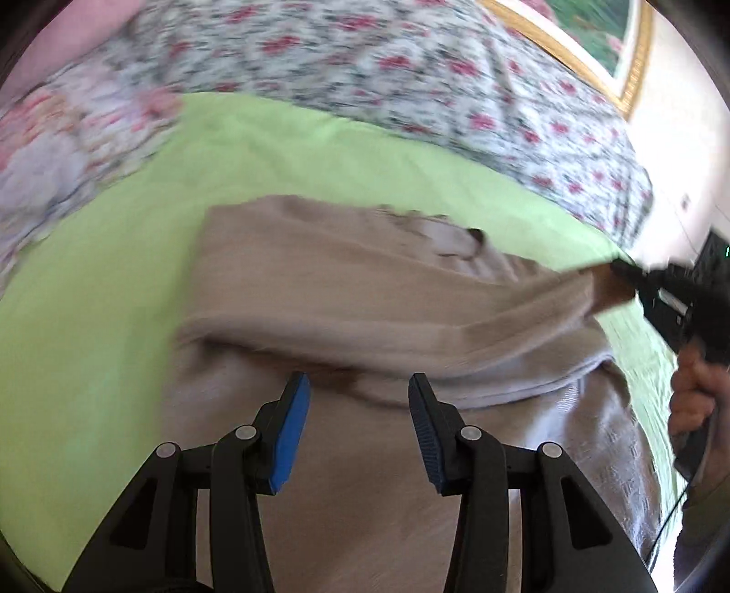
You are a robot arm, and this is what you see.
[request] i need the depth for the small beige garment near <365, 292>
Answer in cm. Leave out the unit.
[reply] 23.5
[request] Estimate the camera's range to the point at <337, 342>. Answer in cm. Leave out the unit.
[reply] 17.9
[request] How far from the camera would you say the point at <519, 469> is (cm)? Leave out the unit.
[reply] 6.2
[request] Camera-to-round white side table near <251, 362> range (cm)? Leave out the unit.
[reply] No round white side table in this image
